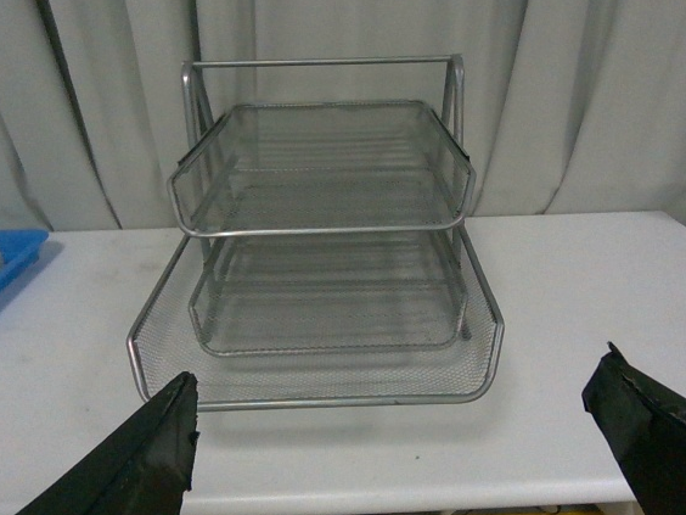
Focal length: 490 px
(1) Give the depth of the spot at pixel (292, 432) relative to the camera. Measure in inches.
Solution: roughly 15.9 inches
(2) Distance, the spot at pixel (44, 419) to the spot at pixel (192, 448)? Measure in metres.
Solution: roughly 0.419 metres
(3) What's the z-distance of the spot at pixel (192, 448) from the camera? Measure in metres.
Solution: roughly 0.094 metres
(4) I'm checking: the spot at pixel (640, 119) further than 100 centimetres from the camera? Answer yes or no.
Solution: no
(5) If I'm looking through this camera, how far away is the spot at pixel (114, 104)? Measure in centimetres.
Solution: roughly 64.0 centimetres
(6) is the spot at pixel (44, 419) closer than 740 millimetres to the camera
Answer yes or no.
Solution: yes
